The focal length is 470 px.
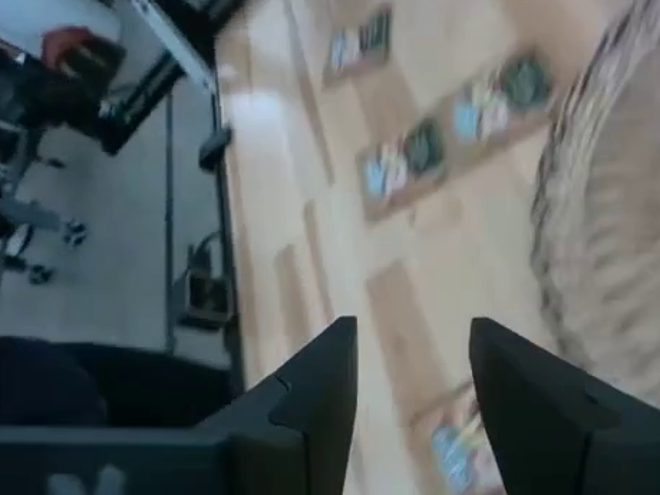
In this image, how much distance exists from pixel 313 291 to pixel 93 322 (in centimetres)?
288.5

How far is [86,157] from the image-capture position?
3886 mm

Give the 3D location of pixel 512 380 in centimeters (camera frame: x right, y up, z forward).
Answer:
(3.2, -2.3, 7.8)

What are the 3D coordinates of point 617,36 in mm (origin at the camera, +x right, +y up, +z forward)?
(169, 124, 259)

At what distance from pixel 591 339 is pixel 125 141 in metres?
0.772

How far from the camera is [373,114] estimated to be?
1.285 feet

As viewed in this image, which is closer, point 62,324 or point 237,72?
point 237,72

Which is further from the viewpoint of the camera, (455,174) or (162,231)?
(162,231)

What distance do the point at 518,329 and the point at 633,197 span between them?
0.092 meters

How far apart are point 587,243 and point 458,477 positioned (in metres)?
0.145

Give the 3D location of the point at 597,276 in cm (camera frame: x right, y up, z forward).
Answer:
(13.8, -1.5, 22.8)

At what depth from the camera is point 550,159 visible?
0.266 m

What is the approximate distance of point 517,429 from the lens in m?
0.077

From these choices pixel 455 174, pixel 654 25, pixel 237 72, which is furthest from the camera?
pixel 237 72

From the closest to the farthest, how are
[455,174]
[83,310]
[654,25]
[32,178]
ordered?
[654,25], [455,174], [83,310], [32,178]

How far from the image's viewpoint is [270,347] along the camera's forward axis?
395 millimetres

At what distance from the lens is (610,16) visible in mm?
269

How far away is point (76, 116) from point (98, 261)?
2622mm

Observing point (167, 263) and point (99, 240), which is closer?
point (167, 263)

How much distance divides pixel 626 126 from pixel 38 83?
74.3 cm

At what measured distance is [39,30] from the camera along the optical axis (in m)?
3.456

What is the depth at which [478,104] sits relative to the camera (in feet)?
1.033

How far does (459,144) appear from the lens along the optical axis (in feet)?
1.035
